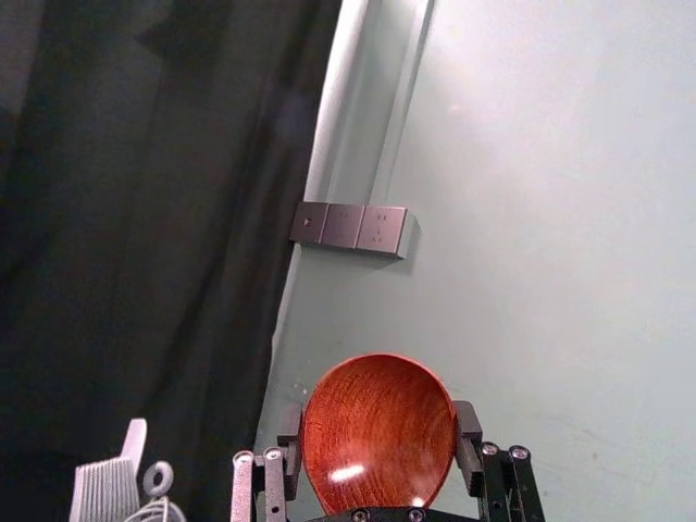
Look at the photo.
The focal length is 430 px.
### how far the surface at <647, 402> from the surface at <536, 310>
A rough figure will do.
around 180 millimetres

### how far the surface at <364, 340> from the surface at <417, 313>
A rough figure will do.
around 116 millimetres

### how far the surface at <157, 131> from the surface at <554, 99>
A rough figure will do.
around 688 millimetres

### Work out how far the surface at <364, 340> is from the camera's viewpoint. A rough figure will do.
around 805 millimetres

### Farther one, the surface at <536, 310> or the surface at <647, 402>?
the surface at <536, 310>

